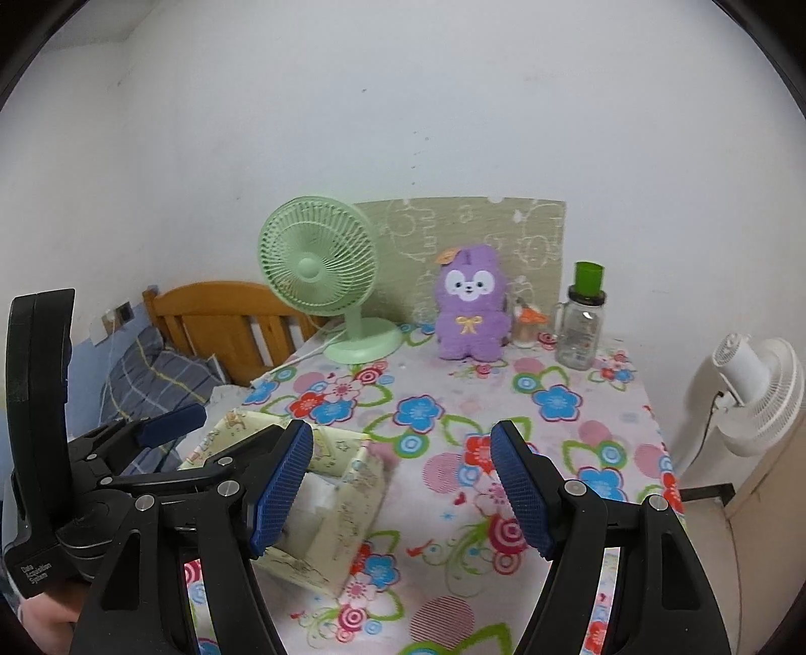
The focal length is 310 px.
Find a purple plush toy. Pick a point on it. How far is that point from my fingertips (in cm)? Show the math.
Where the fingertips would meet: pixel (402, 430), depth ≈ 12.9 cm
Purple plush toy: pixel (474, 324), depth ≈ 53.7 cm
Ahead = object depth - fingertip depth = 53.7 - 12.9 = 40.8 cm
Right of the fingertips ≈ 12.9 cm
Down from the fingertips ≈ -7.3 cm
Distance = sqrt(ahead^2 + right^2 + down^2) = sqrt(40.8^2 + 12.9^2 + (-7.3)^2) = 43.4 cm
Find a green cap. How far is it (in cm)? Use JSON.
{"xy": [589, 273], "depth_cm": 42.3}
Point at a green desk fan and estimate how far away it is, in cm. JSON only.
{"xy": [317, 255], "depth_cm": 45.3}
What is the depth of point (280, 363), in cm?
90.6
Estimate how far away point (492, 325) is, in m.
0.536
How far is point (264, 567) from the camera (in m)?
0.223
